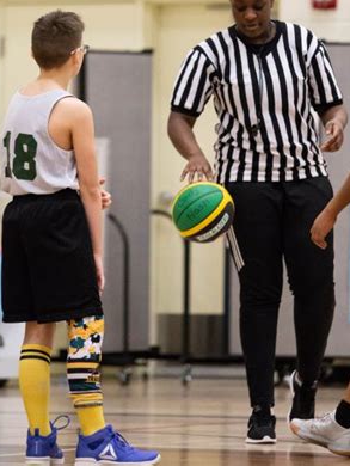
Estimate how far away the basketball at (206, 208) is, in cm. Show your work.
Edge pixels: (171, 211), (234, 211)
True size ≈ 20.6 cm
Apparent size = 234 - 171 = 63 px
Focal length ≈ 2850 px
Depth = focal length × true size / apparent size = 2850 × 20.6 / 63 = 931.9 cm
